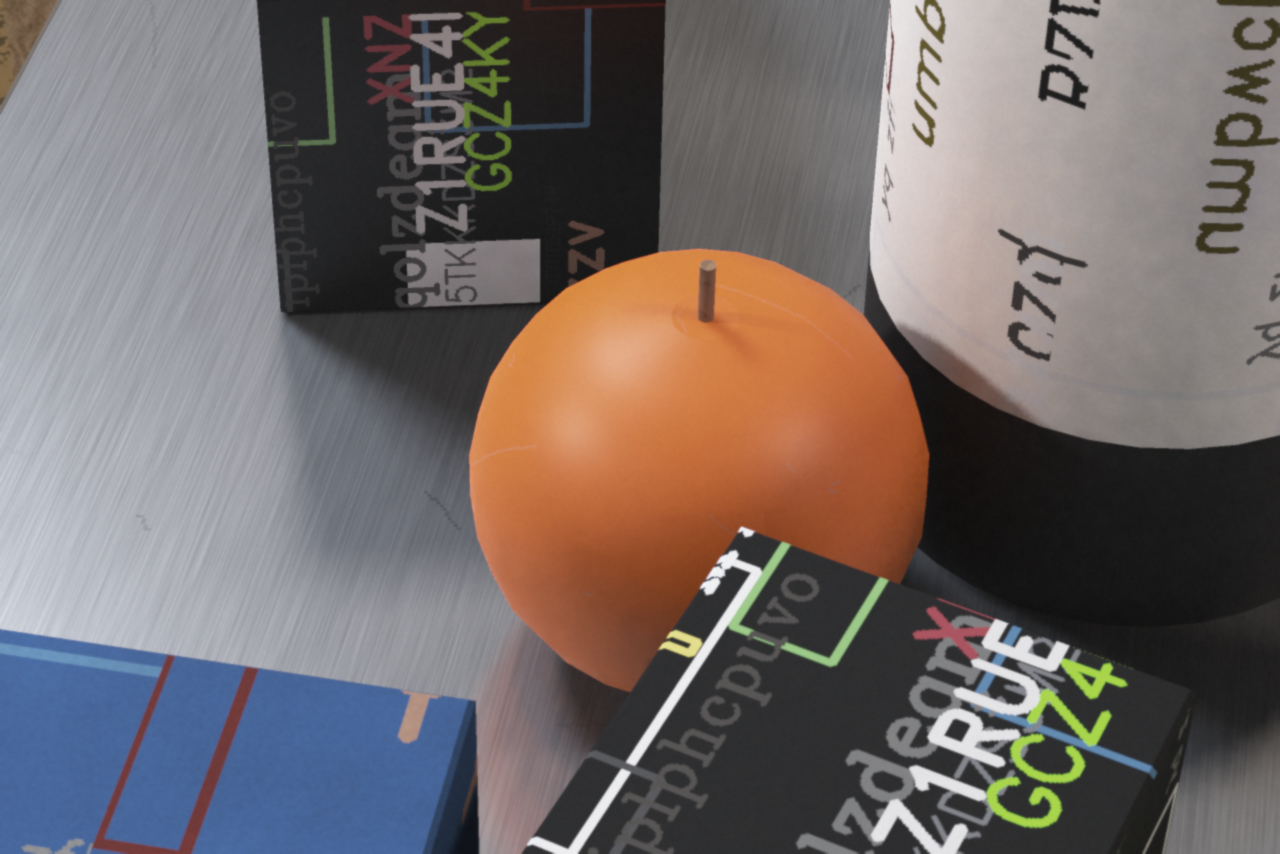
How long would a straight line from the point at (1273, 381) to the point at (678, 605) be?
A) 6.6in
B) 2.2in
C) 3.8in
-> C
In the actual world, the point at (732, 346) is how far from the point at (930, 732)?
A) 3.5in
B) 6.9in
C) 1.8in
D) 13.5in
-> A
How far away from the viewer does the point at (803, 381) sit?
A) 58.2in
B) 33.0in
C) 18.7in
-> C
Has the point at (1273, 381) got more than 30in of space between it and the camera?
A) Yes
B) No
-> B
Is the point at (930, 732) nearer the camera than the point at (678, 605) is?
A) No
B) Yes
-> B
